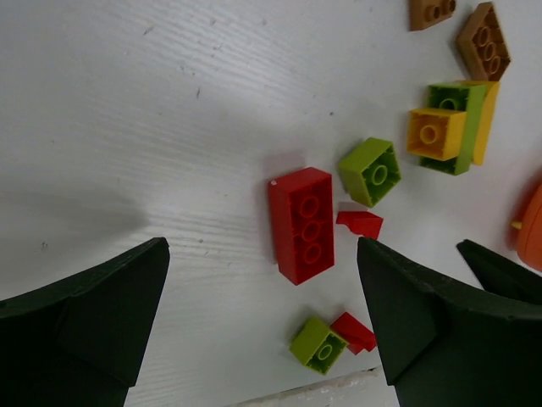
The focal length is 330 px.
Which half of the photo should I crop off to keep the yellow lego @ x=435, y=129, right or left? left
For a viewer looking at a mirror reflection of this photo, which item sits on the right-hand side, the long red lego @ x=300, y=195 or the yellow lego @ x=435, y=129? the long red lego
